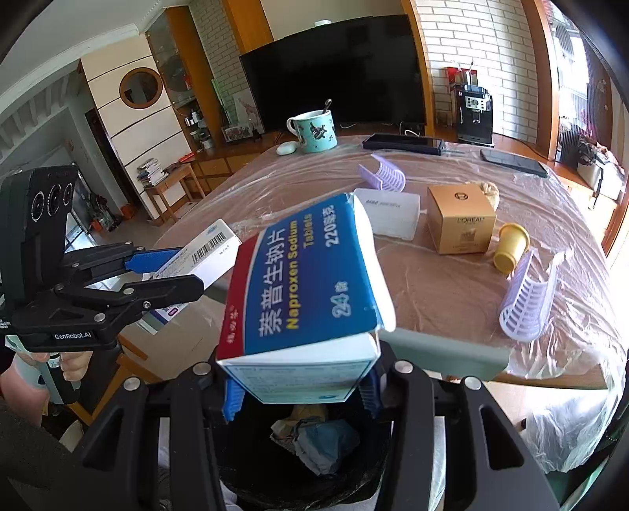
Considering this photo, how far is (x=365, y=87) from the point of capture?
116.9 centimetres

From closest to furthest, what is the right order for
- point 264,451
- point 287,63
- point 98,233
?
point 264,451 → point 287,63 → point 98,233

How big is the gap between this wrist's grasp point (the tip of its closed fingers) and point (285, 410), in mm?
334

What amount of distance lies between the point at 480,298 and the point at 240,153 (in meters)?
2.061

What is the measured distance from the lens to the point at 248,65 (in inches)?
51.89

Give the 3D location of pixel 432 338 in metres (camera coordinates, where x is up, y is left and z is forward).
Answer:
(-0.049, -0.085, 0.138)

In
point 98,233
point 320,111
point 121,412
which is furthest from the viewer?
point 98,233

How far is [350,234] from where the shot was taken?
0.201ft

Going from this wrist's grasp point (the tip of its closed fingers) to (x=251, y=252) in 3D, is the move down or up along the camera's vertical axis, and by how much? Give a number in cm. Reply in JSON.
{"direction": "up", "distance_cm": 4.0}

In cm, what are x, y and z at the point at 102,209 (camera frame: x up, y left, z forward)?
(96.8, 350.8, 309.7)

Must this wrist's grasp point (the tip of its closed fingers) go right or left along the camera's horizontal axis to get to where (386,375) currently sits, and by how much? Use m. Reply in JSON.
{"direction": "right", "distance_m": 0.026}

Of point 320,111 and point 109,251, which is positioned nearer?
point 109,251

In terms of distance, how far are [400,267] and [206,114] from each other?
2.671 metres

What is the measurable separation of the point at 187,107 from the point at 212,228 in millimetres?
2973

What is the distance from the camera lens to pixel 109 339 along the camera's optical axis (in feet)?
0.297

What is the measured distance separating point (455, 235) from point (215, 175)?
2441 mm

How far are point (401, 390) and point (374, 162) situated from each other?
393 millimetres

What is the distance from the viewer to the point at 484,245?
0.613ft

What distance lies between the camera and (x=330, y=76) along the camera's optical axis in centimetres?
120.1

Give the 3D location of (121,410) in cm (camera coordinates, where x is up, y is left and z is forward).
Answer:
(-4.4, 5.4, 4.7)

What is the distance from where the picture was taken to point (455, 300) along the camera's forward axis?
0.171m

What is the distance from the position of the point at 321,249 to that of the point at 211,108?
2.779 m

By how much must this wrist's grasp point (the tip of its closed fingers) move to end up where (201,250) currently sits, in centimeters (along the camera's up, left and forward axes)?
(4.6, 7.2, 3.0)

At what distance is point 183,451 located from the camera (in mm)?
38

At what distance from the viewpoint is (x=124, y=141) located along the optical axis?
5.935 ft

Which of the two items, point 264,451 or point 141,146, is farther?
point 141,146

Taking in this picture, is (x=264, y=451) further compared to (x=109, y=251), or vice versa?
(x=264, y=451)
